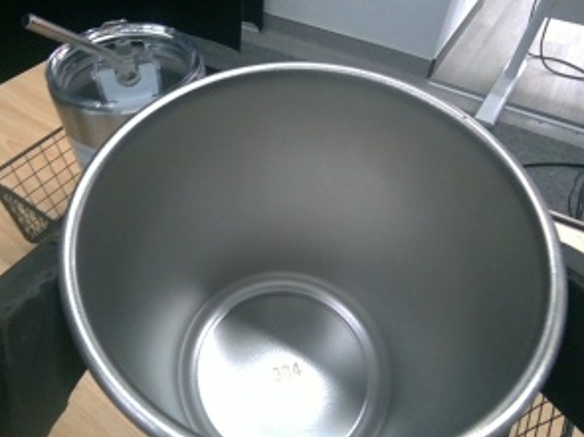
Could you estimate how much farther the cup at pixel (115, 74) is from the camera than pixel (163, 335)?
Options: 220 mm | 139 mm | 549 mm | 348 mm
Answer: 139 mm
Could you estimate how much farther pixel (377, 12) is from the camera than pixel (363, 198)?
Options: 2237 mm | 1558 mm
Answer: 1558 mm
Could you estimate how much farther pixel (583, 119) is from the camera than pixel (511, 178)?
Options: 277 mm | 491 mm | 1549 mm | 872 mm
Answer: 1549 mm
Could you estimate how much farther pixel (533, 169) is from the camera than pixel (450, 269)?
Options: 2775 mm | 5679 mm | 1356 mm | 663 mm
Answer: 1356 mm
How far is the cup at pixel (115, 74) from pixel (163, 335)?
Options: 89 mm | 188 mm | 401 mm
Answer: 188 mm
